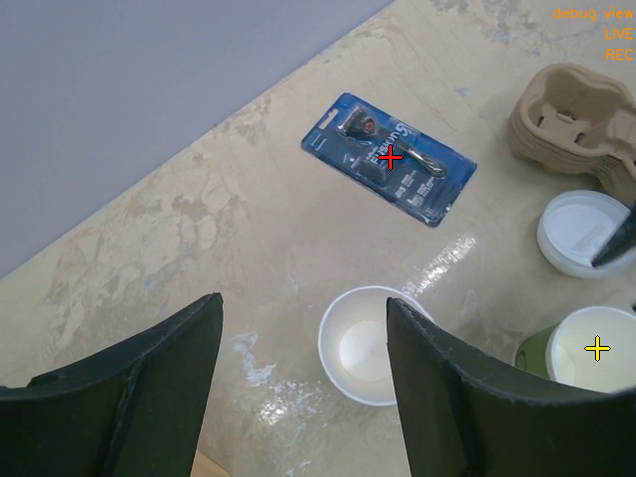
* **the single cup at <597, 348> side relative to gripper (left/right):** Right.
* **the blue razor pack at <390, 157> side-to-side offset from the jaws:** Right by 0.09 m.
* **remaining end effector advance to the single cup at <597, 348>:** 0.08 m.
